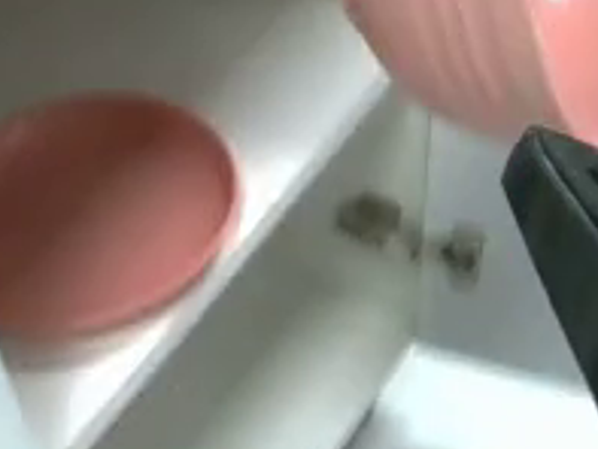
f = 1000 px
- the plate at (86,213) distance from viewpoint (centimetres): 50.0
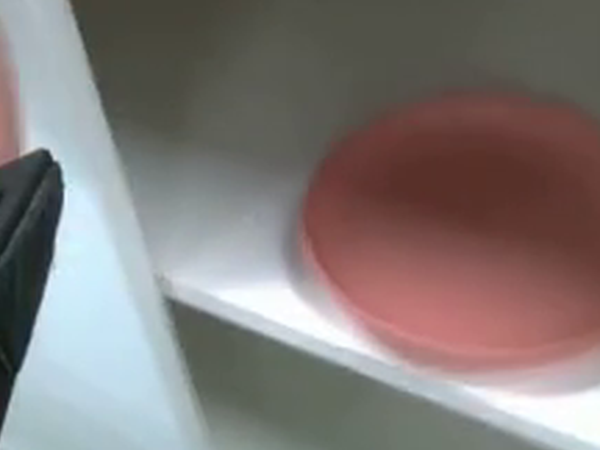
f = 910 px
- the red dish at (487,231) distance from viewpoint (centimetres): 38.8
